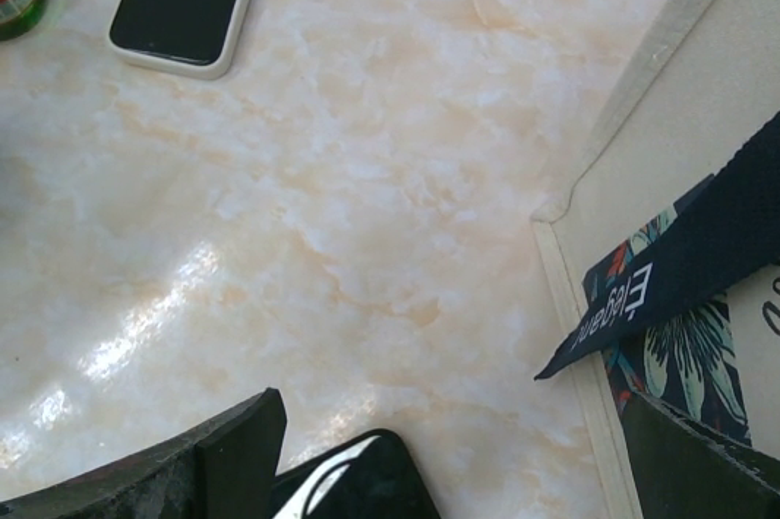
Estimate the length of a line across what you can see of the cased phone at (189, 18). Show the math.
Physical size ≈ 7.7 cm
Edges: (119, 3), (241, 30)
Size in the image = √((241 − 119)² + (30 − 3)²) = 125 px
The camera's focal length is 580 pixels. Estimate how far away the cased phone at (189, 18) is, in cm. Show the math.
Depth = focal length × physical size ÷ size in the image = 580 × 7.7 ÷ 125 = 35.7 cm
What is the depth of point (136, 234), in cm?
33.6
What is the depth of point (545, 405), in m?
0.327
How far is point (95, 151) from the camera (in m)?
0.346
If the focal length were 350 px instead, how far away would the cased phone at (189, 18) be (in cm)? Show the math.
Depth = focal length × physical size ÷ size in the image = 350 × 7.7 ÷ 125 = 21.6 cm
